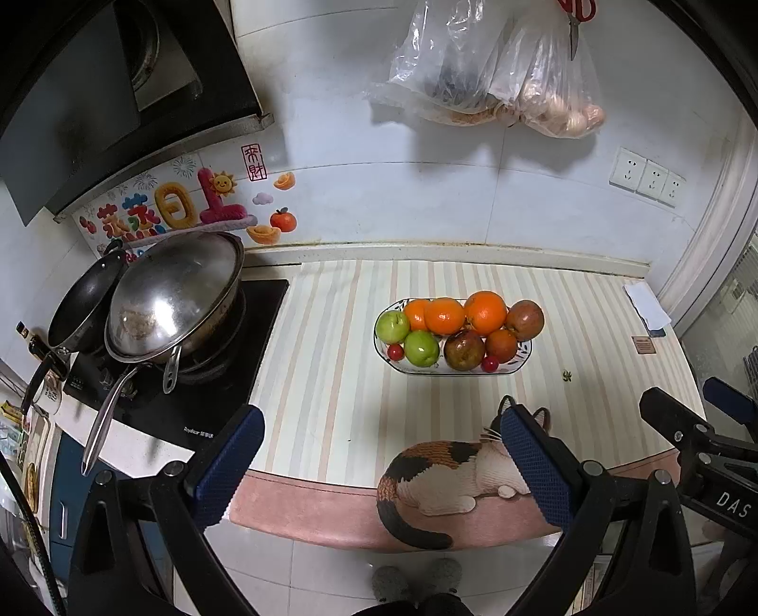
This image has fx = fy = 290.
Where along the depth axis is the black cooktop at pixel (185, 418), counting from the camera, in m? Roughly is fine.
0.42 metres

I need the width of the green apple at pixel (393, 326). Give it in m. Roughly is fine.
0.05 metres

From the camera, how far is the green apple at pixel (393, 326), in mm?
447 millimetres

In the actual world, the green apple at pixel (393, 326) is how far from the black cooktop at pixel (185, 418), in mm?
409 millimetres

